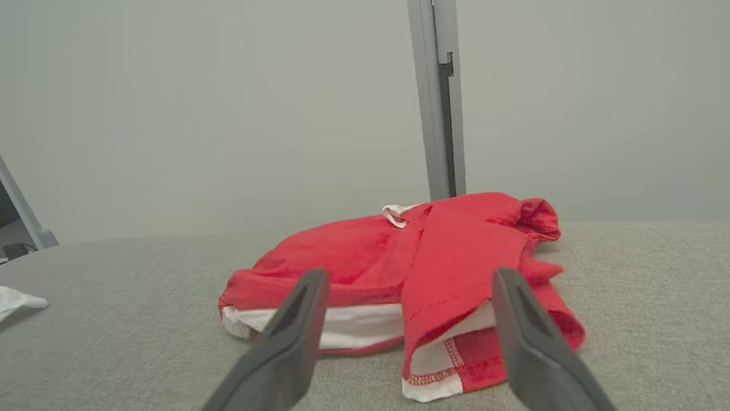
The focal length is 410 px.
farther object (the surface at [429, 398] | the surface at [58, 40])	the surface at [58, 40]
the surface at [23, 21] depth	799 millimetres
range to the surface at [687, 261]	268 millimetres
the surface at [145, 263] distance from viewpoint	435 millimetres
estimated depth of the surface at [77, 111]	854 millimetres
